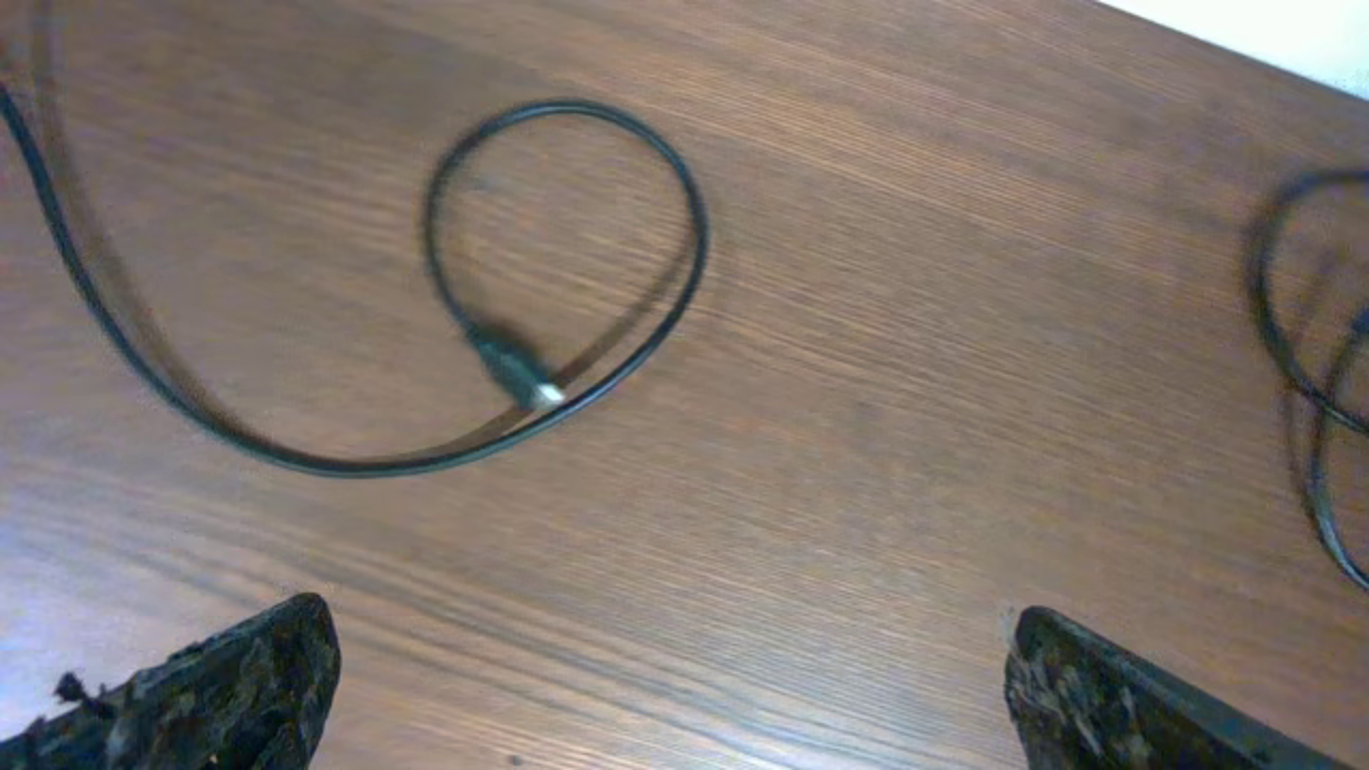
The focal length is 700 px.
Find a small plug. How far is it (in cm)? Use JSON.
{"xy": [516, 371], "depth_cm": 30.8}
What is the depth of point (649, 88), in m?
0.34
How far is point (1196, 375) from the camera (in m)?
0.35
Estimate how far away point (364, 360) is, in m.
0.31
